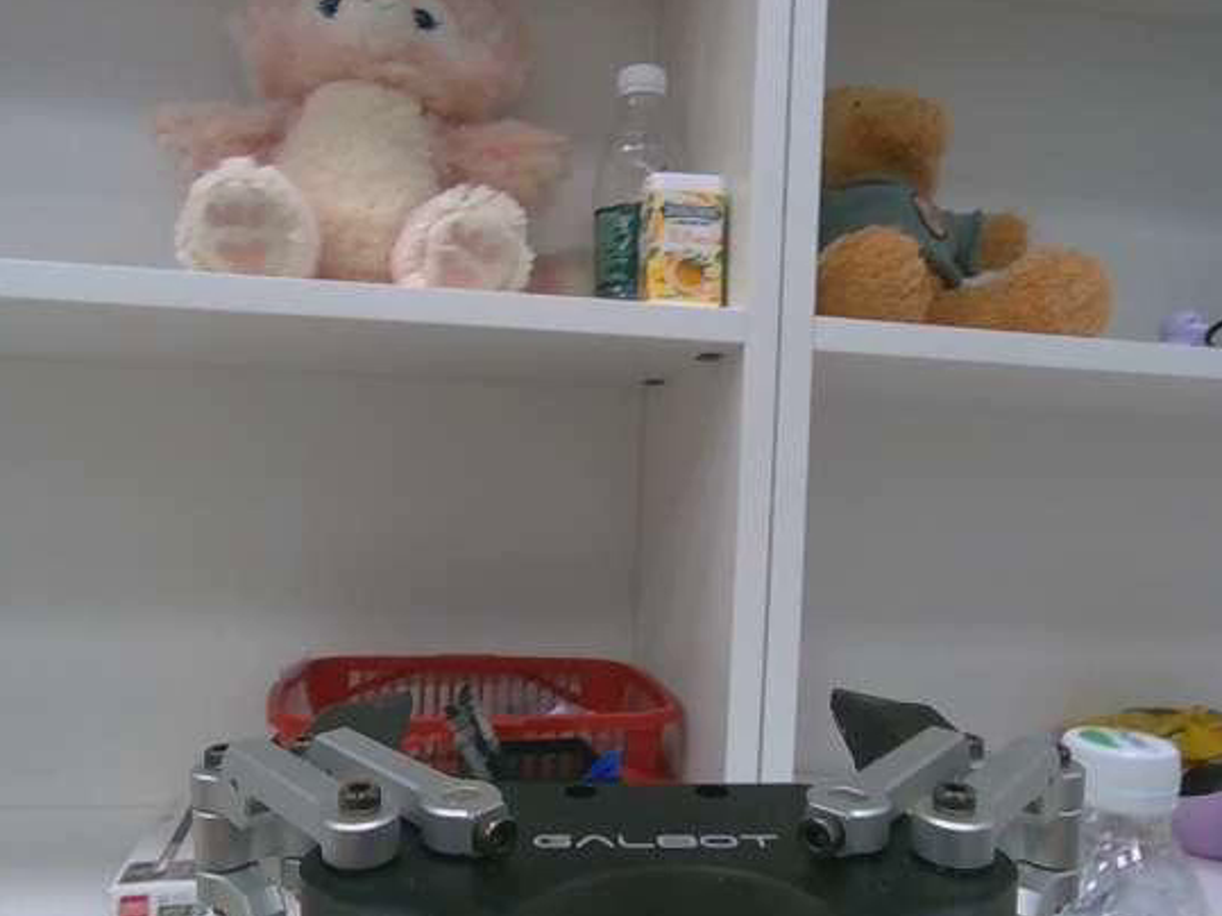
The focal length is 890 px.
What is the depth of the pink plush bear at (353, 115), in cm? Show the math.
Actual span ≈ 19.9 cm
Endpoints: (208, 105), (536, 128)
Span in pixels = √((536 − 208)² + (128 − 105)²) = 329 px
Depth = focal length × actual span ÷ span in pixels = 890 × 19.9 ÷ 329 = 53.8 cm
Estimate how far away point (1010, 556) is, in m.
0.75
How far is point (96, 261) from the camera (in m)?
0.63
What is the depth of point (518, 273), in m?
0.48
